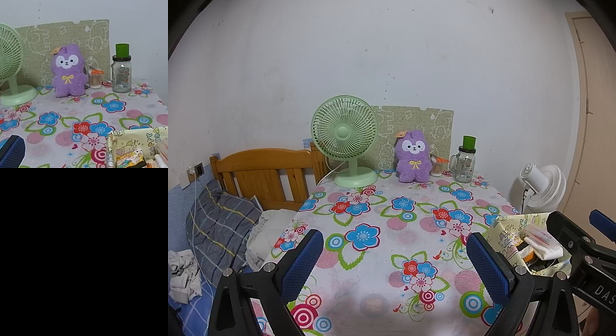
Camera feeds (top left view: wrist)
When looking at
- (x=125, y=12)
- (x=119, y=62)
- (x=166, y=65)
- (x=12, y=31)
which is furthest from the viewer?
(x=166, y=65)

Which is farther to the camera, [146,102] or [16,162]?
[146,102]

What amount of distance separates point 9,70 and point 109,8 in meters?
0.478

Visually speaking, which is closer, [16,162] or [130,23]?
[16,162]

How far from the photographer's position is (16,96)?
680mm

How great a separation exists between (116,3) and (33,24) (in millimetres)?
375

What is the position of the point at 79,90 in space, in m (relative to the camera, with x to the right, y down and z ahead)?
(-0.018, 0.025, 0.680)

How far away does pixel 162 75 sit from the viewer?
803 millimetres

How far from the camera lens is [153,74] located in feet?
2.627

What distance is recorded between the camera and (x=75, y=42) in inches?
29.76

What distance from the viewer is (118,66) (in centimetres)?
65.0

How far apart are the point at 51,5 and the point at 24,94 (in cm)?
39.7

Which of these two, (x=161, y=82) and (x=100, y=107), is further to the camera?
(x=161, y=82)

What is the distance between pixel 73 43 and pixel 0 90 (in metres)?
0.446

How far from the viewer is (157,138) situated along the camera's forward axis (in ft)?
0.968

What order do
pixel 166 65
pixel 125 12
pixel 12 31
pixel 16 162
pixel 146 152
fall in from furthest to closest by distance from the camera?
pixel 166 65 → pixel 125 12 → pixel 12 31 → pixel 146 152 → pixel 16 162

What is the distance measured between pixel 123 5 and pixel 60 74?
1.323 ft

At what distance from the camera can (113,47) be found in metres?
0.762

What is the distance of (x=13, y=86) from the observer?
0.694 metres

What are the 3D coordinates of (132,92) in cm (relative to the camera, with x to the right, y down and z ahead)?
(19.1, 3.3, 67.5)

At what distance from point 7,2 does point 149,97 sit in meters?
0.734

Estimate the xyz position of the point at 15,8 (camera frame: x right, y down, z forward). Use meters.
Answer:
(-0.315, -0.340, 0.695)

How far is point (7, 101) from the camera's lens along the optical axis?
66.5cm
